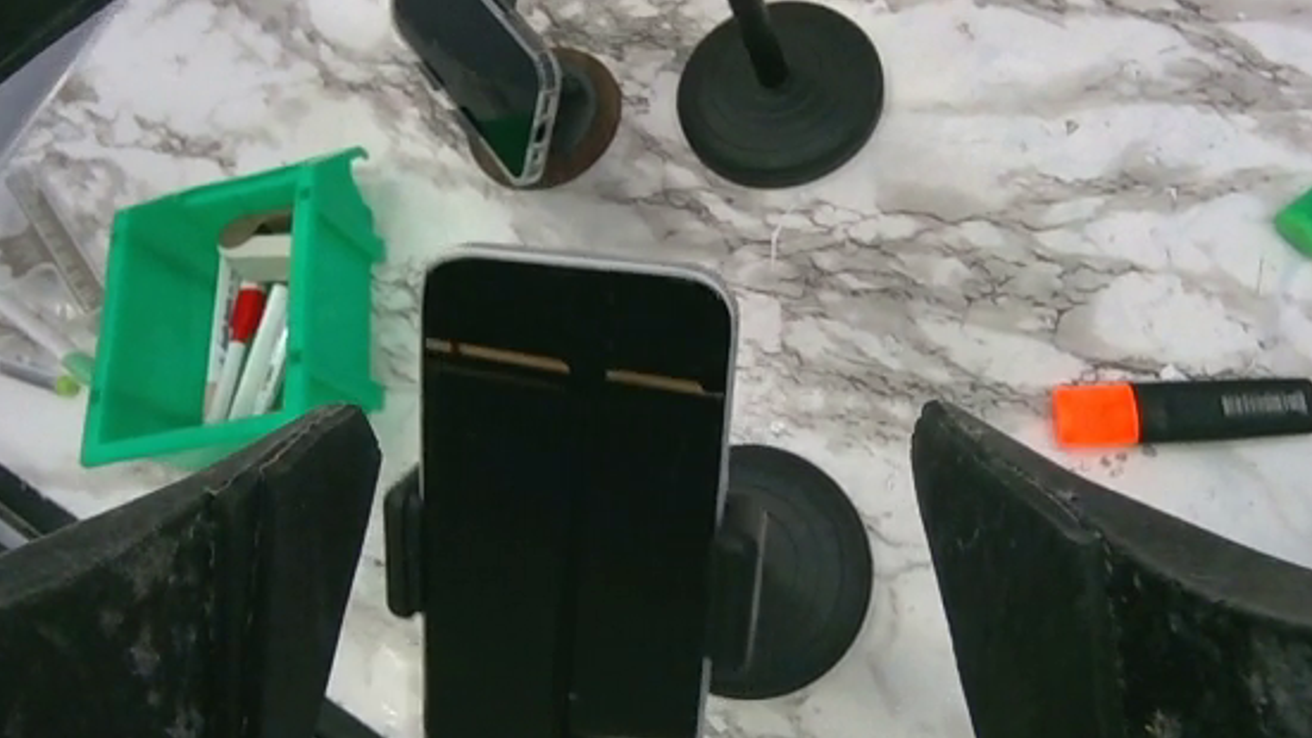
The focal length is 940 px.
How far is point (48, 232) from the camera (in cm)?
60.3
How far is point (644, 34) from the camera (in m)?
0.555
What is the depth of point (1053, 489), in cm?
10.3
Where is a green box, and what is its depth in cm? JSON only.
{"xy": [160, 265], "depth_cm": 51.4}
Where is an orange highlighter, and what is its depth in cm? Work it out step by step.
Position in the image: (1182, 408)
Edges: (1186, 383), (1189, 442)
Span in pixels = √((1189 - 1186)² + (442 - 383)²) = 59 px
Actual span ≈ 2.5 cm
Distance = focal length × actual span / span in pixels = 940 × 2.5 / 59 = 39.8 cm
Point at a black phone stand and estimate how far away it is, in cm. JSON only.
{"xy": [791, 543], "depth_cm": 41.2}
